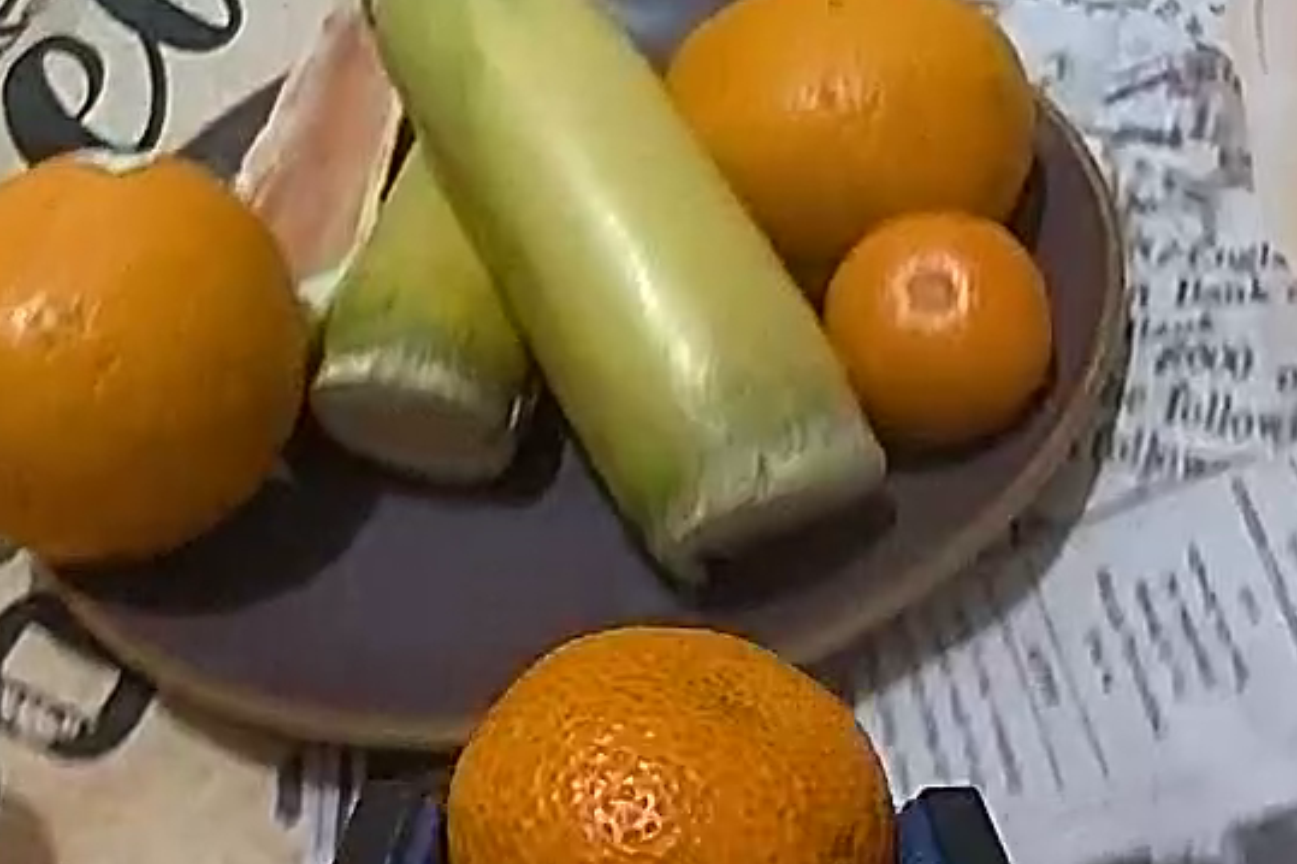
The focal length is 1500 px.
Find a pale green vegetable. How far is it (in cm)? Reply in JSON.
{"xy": [679, 350], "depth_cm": 19.7}
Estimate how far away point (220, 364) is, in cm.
20.4
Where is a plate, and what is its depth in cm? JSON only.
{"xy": [359, 610], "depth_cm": 22.3}
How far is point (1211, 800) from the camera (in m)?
0.185
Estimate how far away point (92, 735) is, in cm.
22.5
